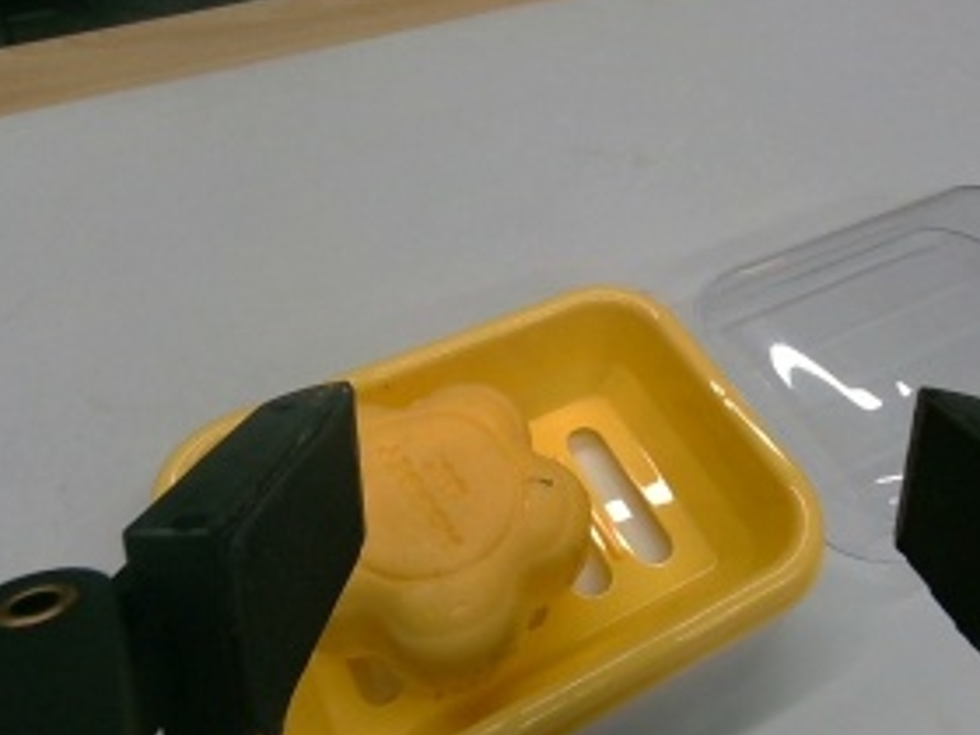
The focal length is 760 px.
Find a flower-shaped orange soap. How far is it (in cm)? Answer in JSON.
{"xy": [477, 505], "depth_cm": 14.8}
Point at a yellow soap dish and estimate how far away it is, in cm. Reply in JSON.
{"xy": [701, 537], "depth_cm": 18.6}
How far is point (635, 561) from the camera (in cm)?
18.3
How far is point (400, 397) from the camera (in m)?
0.18
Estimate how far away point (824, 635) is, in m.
0.18
